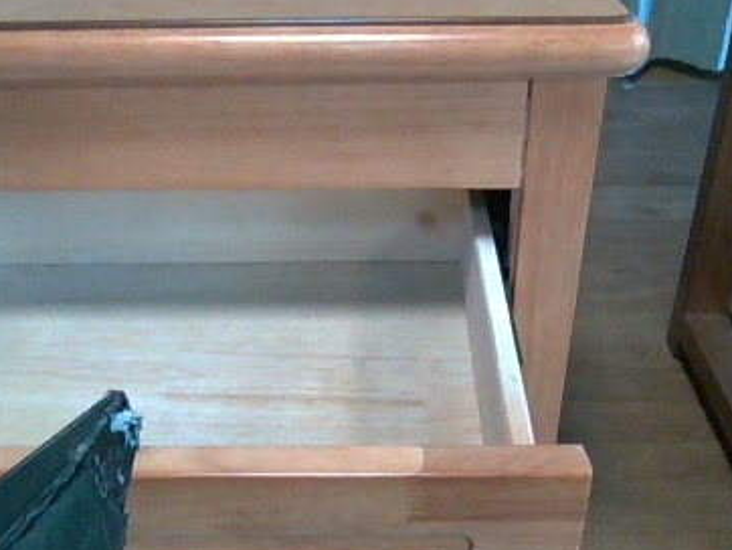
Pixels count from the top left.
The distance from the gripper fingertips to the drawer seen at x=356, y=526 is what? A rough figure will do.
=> ~8 inches
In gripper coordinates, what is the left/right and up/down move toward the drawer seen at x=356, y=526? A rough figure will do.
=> left by 1 inch, down by 6 inches
